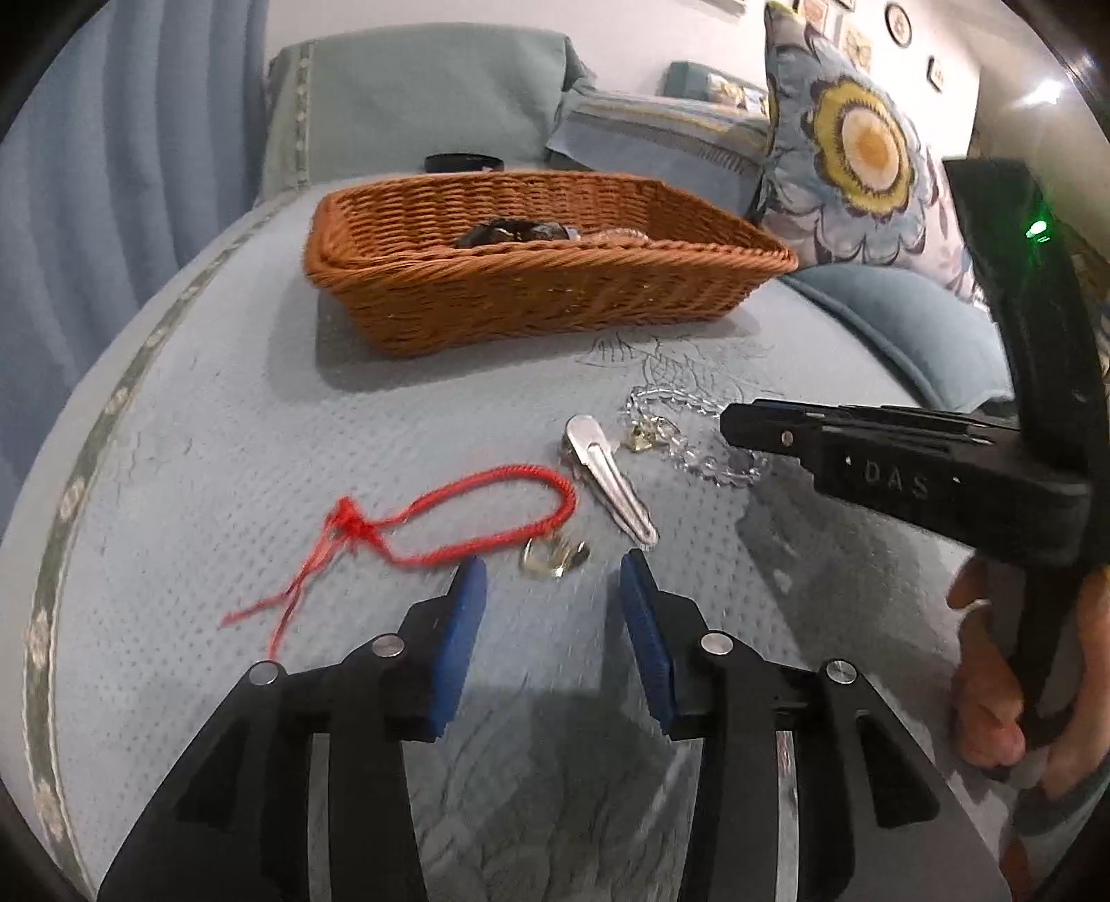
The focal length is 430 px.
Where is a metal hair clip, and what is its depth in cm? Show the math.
Pixel: (587, 446)
Endpoints: (570, 419), (651, 546)
Apparent size = √((651 - 570)² + (546 - 419)²) = 151 px
Real size ≈ 5.6 cm
Distance = focal length × real size / apparent size = 430 × 5.6 / 151 = 15.9 cm
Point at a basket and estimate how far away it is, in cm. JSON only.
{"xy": [703, 279], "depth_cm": 22.1}
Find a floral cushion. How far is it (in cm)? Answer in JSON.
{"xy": [853, 189], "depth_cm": 33.0}
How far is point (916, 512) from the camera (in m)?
0.07
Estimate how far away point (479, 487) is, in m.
0.15
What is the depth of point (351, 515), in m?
0.13
